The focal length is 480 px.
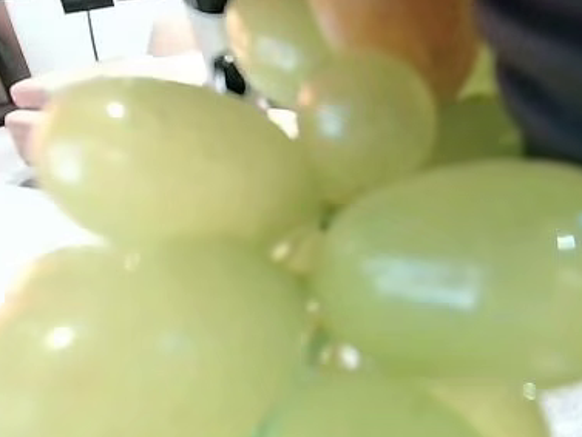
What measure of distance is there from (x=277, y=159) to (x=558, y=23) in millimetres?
42

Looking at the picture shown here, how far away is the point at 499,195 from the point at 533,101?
3.8 centimetres

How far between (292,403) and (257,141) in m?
0.028

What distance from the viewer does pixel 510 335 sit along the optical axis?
3.8 centimetres

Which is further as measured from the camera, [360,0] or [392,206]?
[360,0]

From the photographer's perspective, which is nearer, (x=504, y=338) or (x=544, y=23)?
(x=504, y=338)

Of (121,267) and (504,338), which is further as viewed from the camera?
(121,267)

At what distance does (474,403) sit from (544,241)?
0.021m

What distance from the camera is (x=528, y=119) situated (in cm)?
7.0

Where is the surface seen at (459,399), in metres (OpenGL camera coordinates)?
(0.017, -0.019, -0.048)

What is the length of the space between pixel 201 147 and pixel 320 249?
16mm

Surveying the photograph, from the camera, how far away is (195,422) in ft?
0.166

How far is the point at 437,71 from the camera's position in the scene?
0.285ft

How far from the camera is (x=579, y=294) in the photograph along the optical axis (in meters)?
0.035

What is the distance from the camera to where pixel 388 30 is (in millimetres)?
64

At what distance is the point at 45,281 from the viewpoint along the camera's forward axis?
0.232 ft

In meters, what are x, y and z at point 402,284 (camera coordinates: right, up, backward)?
(0.010, -0.006, -0.042)

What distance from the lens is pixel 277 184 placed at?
1.94 inches

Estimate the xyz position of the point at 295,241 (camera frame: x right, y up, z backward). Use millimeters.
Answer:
(1, -2, -53)

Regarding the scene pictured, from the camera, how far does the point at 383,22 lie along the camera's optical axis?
63mm
